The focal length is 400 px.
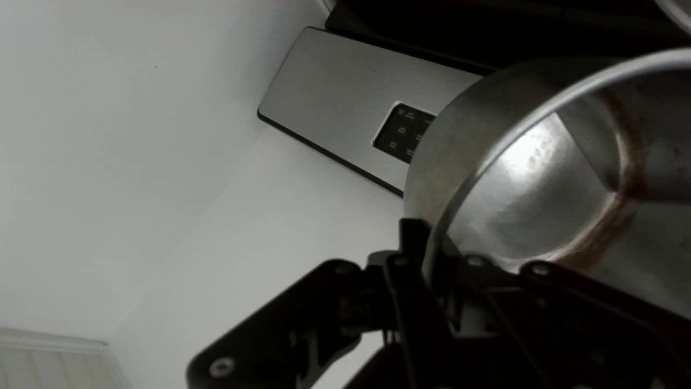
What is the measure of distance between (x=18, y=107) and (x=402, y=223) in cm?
54.8

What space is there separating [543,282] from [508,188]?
11.7 cm

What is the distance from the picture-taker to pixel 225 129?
67.2 cm

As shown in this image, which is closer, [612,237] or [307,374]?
[307,374]

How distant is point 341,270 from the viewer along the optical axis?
0.118m

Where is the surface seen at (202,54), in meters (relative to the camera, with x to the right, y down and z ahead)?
(-0.222, -0.218, 0.605)

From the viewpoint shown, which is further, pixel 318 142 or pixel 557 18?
pixel 318 142

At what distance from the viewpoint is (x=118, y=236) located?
2.037 feet

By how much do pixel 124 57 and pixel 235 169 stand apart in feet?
0.797

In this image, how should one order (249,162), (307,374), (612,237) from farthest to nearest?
(249,162) > (612,237) > (307,374)

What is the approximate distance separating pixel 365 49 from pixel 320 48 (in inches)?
3.76

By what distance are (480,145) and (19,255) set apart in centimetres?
65.3

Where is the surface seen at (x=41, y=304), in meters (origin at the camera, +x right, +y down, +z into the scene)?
(-0.455, 0.160, 0.588)

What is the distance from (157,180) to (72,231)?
0.135m

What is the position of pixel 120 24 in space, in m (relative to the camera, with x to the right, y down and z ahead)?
(-0.305, -0.231, 0.530)

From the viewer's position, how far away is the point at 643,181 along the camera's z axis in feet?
0.668

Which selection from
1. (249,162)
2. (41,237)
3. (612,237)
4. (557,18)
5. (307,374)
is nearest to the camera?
(307,374)

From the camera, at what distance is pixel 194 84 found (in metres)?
0.611

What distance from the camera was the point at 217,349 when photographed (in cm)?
8.6

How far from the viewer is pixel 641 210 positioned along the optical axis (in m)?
0.207

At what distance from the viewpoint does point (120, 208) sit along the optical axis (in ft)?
1.990

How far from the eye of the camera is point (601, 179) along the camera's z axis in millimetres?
214
